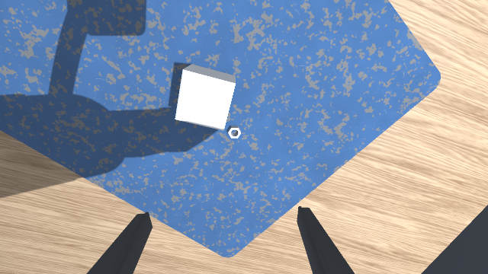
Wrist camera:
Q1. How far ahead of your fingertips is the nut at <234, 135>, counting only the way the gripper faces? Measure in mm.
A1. around 147 millimeters

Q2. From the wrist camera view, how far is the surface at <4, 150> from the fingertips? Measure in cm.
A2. around 30.9 centimeters

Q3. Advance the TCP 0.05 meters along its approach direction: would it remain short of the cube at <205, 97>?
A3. yep

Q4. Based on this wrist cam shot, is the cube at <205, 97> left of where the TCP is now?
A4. yep

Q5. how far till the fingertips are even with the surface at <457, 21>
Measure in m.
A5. around 0.159 meters

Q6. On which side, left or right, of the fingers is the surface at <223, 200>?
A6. left

